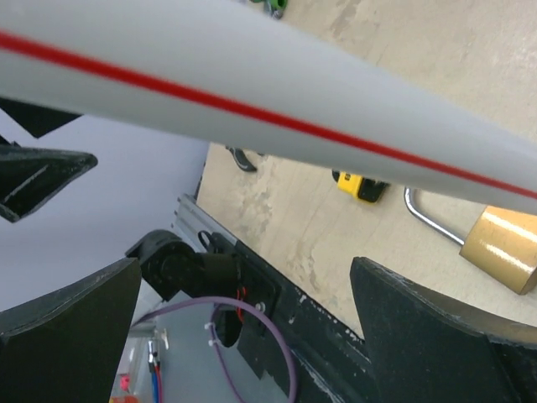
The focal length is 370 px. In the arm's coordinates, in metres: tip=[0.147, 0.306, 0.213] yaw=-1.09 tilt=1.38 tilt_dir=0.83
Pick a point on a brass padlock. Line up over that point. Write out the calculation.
Brass padlock: pixel (513, 245)
Spot straight below the gripper: (501, 297)
Error right in the image ≈ 0.022 m
Error up in the image ≈ 0.028 m
Image right, in the arm's axes = (cos(yaw), sin(yaw)) = (cos(-1.09), sin(-1.09)) = (0.462, -0.887)
Image up, in the arm's axes = (-sin(yaw), cos(yaw)) = (0.887, 0.462)
Move = error right × image right + error up × image up = 0.022 × (0.462, -0.887) + 0.028 × (0.887, 0.462) = (0.035, -0.007) m
Goal = tip + move = (0.147, 0.306) + (0.035, -0.007) = (0.182, 0.299) m
Distance to move = √(0.035² + (-0.007)²) = 0.036 m
Lined up to begin with (within 0.02 m)? 0.036 ≥ 0.02, so no
